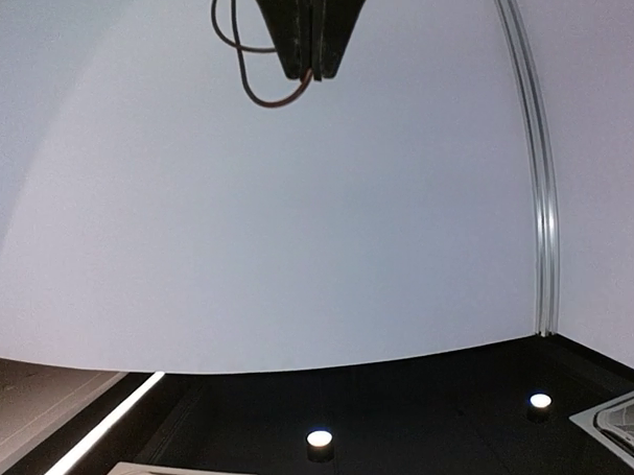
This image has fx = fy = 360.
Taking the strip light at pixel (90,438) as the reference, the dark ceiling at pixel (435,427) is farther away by 1.35 meters.
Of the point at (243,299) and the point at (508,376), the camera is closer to the point at (243,299).
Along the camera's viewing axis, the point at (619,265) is 0.36 meters out.
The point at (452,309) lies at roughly 0.54 meters from the camera.
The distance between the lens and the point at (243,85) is 0.53 meters.
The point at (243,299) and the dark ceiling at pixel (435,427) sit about 3.43 meters from each other.
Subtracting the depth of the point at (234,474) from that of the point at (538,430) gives 0.99 meters.
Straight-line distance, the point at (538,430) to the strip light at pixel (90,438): 3.82 meters.
